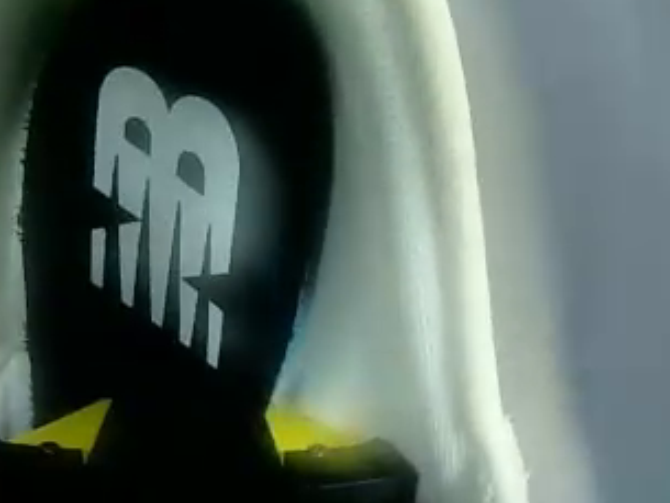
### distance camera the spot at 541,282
16.7 cm

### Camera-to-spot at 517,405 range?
17.0 cm

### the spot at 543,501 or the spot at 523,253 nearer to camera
The spot at 523,253

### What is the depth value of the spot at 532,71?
15.9 cm

